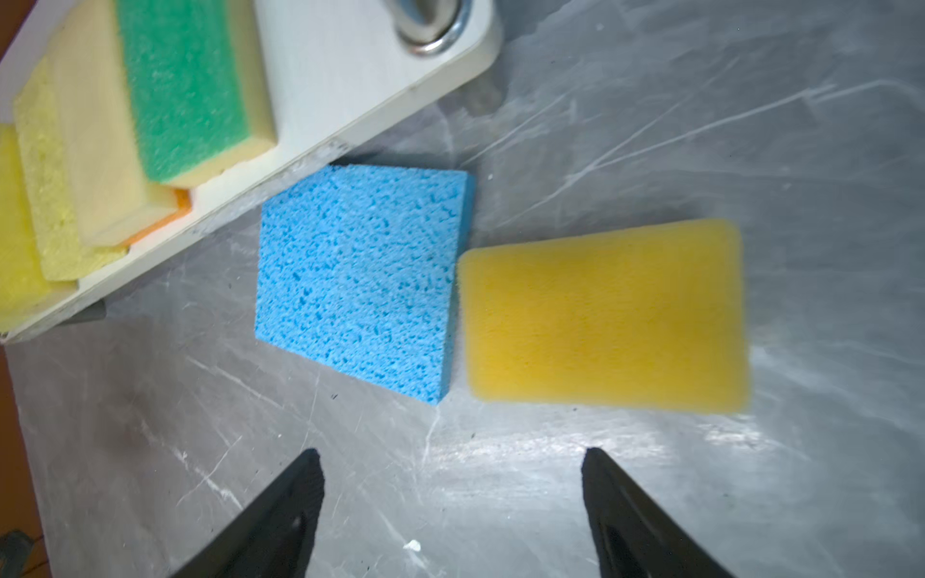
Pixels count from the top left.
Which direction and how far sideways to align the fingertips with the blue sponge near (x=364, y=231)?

Roughly 5.0cm left.

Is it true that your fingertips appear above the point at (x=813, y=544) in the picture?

Yes.

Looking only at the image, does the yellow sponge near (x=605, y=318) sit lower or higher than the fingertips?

The yellow sponge near (x=605, y=318) is higher in the image.

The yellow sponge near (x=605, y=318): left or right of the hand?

Confirmed: right.

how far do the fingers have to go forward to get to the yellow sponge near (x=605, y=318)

Around 5.4cm to go.

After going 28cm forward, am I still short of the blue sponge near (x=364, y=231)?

no

